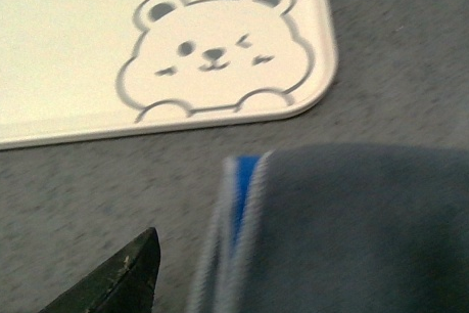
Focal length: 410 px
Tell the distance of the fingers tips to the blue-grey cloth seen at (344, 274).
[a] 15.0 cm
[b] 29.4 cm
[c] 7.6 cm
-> [c] 7.6 cm
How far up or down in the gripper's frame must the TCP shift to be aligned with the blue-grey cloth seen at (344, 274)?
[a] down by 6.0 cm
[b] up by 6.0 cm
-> [a] down by 6.0 cm
